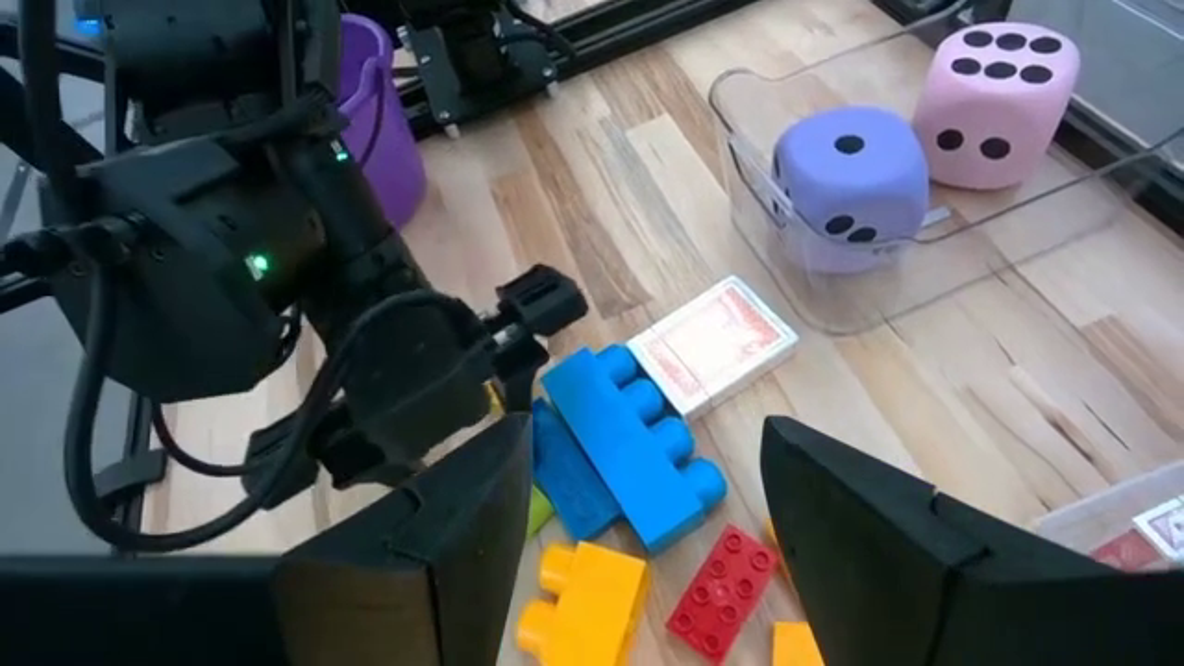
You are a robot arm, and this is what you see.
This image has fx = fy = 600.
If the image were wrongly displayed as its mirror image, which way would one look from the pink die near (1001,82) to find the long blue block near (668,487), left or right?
right

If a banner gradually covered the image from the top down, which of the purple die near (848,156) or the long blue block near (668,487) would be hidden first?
the purple die

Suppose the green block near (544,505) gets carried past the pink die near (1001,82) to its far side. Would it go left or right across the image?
right

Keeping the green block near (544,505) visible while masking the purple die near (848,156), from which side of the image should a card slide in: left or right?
right

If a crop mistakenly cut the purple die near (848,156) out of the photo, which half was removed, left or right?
right

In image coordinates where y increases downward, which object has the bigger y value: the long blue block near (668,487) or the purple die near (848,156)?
the long blue block

